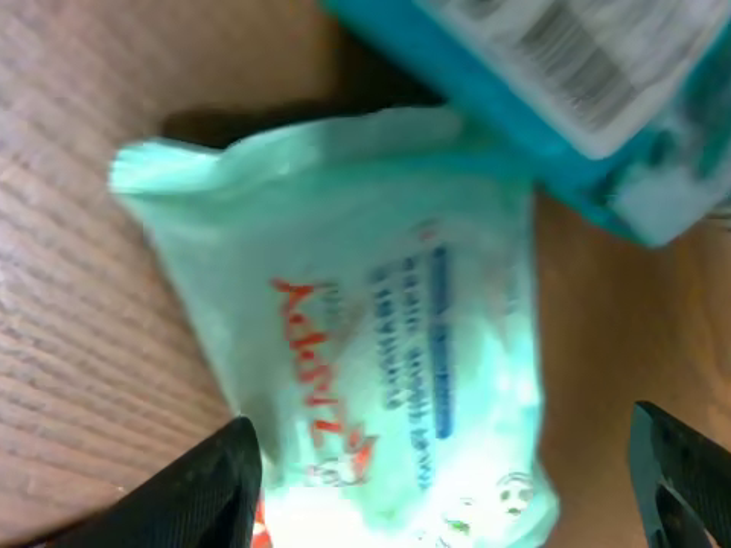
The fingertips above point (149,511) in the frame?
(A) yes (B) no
A
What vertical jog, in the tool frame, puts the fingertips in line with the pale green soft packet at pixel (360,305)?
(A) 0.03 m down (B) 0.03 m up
B
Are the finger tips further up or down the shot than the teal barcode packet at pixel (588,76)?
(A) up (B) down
B
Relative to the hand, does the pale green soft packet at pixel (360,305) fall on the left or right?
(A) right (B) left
B
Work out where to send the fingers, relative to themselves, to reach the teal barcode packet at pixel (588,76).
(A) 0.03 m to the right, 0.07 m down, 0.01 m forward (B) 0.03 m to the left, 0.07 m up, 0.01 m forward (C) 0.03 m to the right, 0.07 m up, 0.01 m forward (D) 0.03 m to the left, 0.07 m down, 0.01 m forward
C
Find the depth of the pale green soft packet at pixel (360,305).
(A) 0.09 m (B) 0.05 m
A
